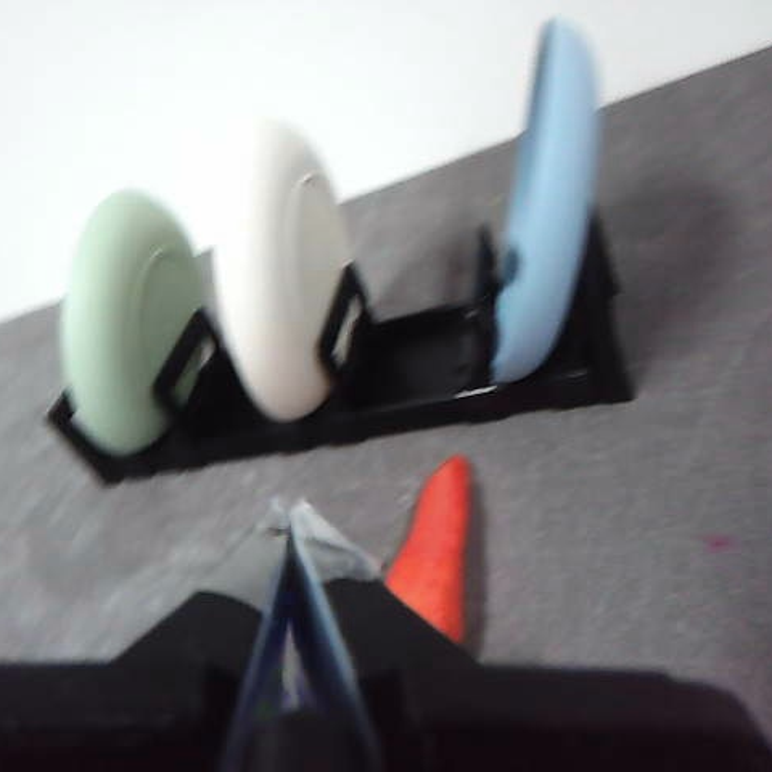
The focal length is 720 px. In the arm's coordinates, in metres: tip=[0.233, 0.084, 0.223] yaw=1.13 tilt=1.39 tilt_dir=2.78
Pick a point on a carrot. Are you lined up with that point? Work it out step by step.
Carrot: pixel (427, 571)
Spot straight below the gripper: below the image
Gap right in the image ≈ -0.006 m
Gap up in the image ≈ 0.142 m
Image right, in the arm's axes = (cos(yaw), sin(yaw)) = (cos(1.13), sin(1.13)) = (0.427, 0.904)
Image up, in the arm's axes = (-sin(yaw), cos(yaw)) = (-0.904, 0.427)
Move = gap right × image right + gap up × image up = -0.006 × (0.427, 0.904) + 0.142 × (-0.904, 0.427) = (-0.131, 0.055) m
Target = tip + move = (0.233, 0.084) + (-0.131, 0.055) = (0.102, 0.139) m
Distance to move = √((-0.131)² + 0.055²) = 0.142 m
Lined up (within 0.02 m)? 0.142 ≥ 0.02, so no
